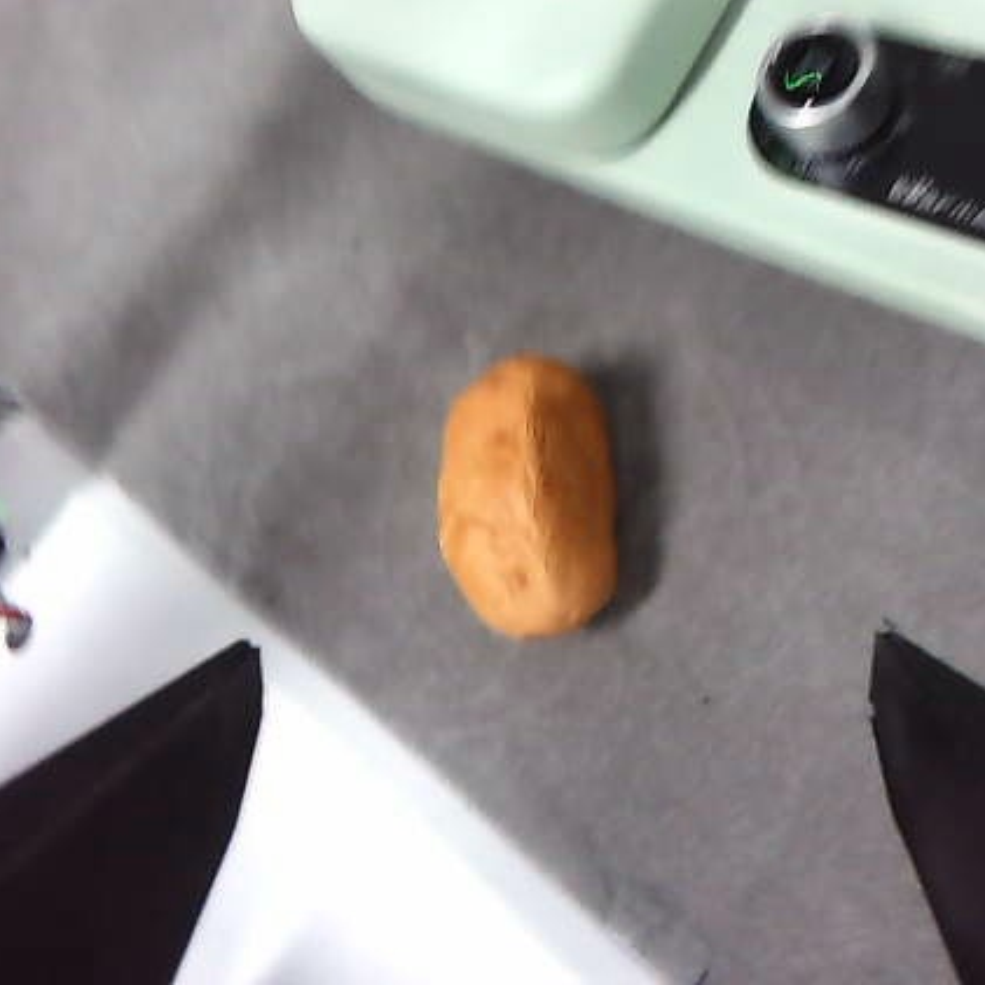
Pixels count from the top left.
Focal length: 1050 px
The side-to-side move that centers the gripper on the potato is 1.0 centimetres left.
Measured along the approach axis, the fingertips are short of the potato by 19.1 centimetres.
